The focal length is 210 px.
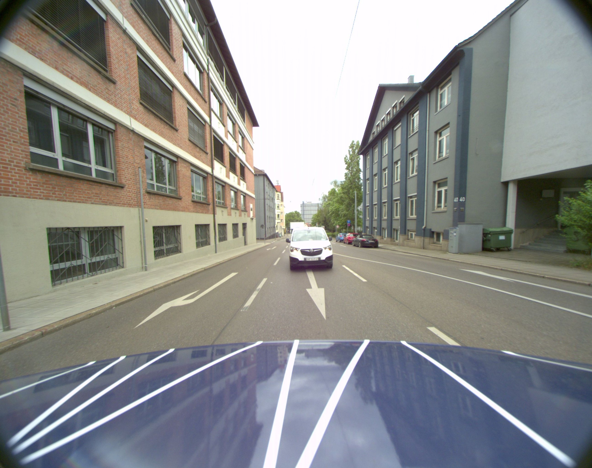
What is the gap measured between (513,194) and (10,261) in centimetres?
2151

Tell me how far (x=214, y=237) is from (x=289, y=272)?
957 cm

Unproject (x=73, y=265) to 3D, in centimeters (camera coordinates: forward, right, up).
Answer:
(616, -662, -86)

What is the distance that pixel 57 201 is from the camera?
5644 millimetres

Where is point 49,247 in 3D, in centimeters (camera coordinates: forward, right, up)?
(549, -655, -29)

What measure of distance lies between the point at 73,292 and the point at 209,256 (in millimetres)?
9090

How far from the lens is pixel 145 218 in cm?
887

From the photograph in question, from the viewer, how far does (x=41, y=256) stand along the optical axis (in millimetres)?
5247

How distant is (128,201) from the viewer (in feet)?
26.4

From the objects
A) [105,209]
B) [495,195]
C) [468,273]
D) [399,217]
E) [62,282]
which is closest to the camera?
[62,282]

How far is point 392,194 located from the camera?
2265 centimetres

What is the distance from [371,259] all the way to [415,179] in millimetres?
10835

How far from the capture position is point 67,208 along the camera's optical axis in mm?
5850

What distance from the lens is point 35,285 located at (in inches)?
201

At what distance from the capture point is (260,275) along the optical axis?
27.6 ft

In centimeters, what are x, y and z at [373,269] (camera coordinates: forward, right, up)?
(895, 330, -142)

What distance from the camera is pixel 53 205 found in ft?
18.2

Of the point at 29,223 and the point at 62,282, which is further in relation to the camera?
the point at 62,282

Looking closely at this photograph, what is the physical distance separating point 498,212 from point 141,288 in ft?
63.5

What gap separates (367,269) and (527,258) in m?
9.16

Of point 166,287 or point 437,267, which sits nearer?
point 166,287

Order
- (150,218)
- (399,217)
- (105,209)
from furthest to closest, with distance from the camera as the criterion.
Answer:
(399,217) > (150,218) > (105,209)

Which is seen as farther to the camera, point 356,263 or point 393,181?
point 393,181
